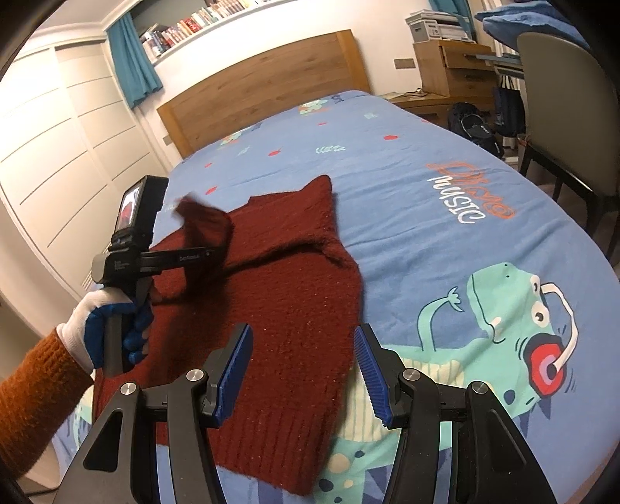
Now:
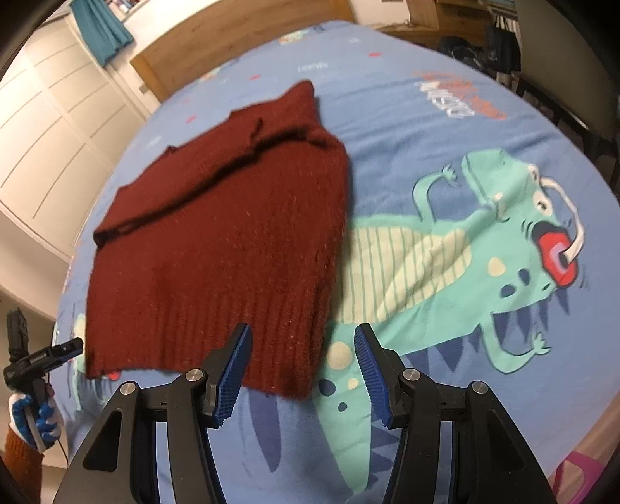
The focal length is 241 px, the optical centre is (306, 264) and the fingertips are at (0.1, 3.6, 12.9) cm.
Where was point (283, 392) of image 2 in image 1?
[290, 490]
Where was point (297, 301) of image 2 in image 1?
[306, 421]
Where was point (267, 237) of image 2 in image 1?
[282, 358]
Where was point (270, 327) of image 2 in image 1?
[281, 438]
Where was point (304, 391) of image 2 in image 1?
[307, 490]
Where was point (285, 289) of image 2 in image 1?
[296, 408]
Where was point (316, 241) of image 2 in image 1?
[326, 373]
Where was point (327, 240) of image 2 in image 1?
[336, 375]
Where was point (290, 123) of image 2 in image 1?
[309, 232]
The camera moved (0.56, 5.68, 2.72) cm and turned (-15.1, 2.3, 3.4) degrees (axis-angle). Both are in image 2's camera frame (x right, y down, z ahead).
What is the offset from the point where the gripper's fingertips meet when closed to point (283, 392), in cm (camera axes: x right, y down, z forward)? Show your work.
Same point in image 1: (290, 490)
Lens distortion: too large to triangulate
Depth ~ 15.0 cm
Right of the camera ~ -1.6 cm
Down from the camera ~ 8.9 cm
Offset = (right, down, depth) - fingertips = (-1.6, 8.9, 15.0) - (0.1, 3.6, 12.9) = (-1.7, 5.3, 2.1) cm
Between the fingers? no
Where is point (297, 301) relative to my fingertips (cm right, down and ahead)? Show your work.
Same point in image 1: (306, 421)
Lens distortion: too large to triangulate
Depth ~ 17.3 cm
Right of the camera = (x - centre x) * depth / focal length = (297 - 306) * 17.3 / 241 = -0.6 cm
Down from the camera = (y - centre y) * depth / focal length = (301 - 264) * 17.3 / 241 = 2.7 cm
Offset = (right, down, depth) - fingertips = (-0.6, 2.7, 17.3) - (0.1, 3.6, 12.9) = (-0.7, -0.9, 4.4) cm
Between the fingers? no
